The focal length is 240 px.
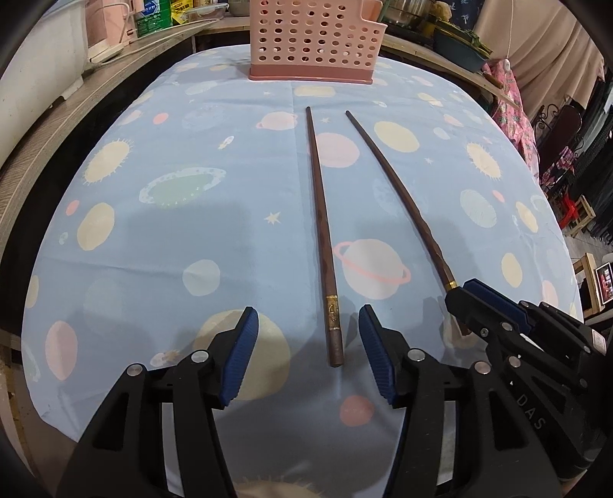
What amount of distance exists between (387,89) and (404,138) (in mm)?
139

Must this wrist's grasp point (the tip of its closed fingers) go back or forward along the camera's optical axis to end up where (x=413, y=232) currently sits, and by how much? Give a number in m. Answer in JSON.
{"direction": "forward", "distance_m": 0.031}

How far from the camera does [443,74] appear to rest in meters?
0.523

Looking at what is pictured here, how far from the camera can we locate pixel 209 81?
254mm

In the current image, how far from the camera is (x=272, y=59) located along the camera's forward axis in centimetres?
23.6

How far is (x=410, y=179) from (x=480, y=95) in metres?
0.890

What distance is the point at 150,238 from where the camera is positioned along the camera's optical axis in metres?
0.139

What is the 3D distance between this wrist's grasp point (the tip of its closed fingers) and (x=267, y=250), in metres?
0.044

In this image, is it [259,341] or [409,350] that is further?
[259,341]

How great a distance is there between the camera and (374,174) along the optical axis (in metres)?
0.185

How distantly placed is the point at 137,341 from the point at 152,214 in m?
0.092

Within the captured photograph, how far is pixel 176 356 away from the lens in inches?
4.27

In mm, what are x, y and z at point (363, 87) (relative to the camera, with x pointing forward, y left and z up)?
(270, -79, 226)

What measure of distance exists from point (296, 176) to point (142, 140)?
0.177 metres

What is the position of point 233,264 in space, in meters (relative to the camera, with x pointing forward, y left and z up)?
(0.138, 0.045, -0.010)

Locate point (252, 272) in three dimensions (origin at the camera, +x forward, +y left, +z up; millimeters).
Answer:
(137, 33, -14)

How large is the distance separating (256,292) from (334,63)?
31.2cm

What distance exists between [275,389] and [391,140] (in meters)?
0.237

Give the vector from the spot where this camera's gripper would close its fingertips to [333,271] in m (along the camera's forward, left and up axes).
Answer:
(0.010, -0.016, 0.021)

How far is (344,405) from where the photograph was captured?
10.6cm

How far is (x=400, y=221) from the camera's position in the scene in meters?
0.165

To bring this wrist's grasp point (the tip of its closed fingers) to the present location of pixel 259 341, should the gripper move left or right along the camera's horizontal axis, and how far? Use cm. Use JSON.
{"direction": "left", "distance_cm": 2.5}

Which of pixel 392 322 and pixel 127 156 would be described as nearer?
pixel 392 322

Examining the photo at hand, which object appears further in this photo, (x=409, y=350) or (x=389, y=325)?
(x=389, y=325)

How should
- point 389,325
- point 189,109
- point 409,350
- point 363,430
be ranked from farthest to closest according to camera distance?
point 189,109 > point 389,325 > point 363,430 > point 409,350

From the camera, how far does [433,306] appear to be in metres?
0.137

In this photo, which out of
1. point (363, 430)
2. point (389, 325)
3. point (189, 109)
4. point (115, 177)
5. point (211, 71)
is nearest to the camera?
point (363, 430)
